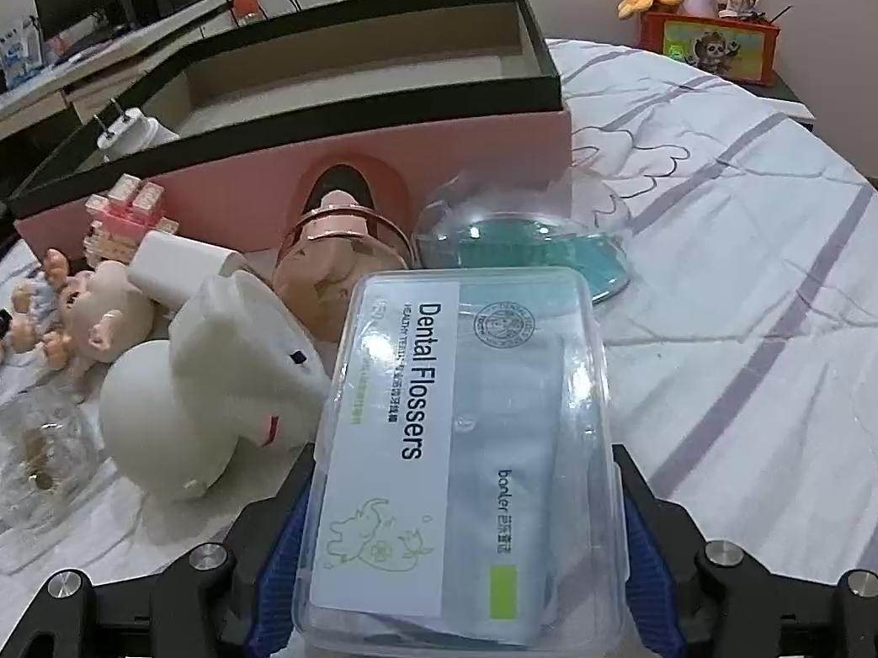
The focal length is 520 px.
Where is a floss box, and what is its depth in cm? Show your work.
Location: (464, 439)
Endpoints: (316, 465), (614, 465)
Size in the image = 614 - 316 = 298 px
True size: about 5.7 cm
Distance = focal length * true size / size in the image = 520 * 5.7 / 298 = 9.9 cm
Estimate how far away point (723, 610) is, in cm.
6.2
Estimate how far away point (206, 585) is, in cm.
6.7
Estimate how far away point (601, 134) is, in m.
0.240
